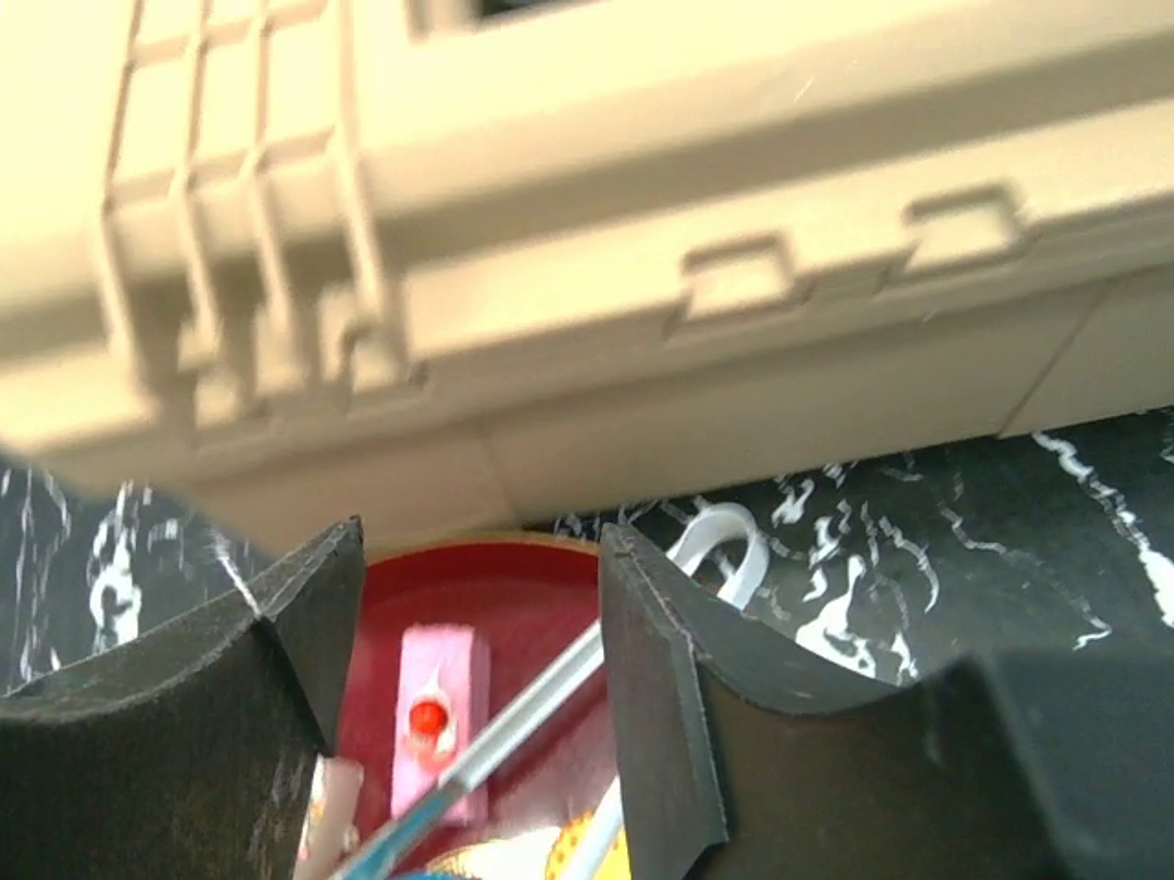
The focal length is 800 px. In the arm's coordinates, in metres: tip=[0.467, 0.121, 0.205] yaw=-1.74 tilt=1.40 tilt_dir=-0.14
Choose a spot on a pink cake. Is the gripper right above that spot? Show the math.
Pink cake: at (443, 673)
Spot straight below the gripper: (575, 701)
Gap right in the image ≈ -0.050 m
Gap up in the image ≈ 0.015 m
Image right, in the arm's axes = (cos(yaw), sin(yaw)) = (cos(-1.74), sin(-1.74)) = (-0.168, -0.986)
Image up, in the arm's axes = (-sin(yaw), cos(yaw)) = (0.986, -0.168)
Move = gap right * image right + gap up * image up = -0.050 * (-0.168, -0.986) + 0.015 * (0.986, -0.168) = (0.023, 0.047) m
Goal = tip + move = (0.467, 0.121) + (0.023, 0.047) = (0.490, 0.168) m
Distance to move = sqrt(0.023^2 + 0.047^2) = 0.052 m
Lined up (within 0.02 m)? 0.052 >= 0.02, so no
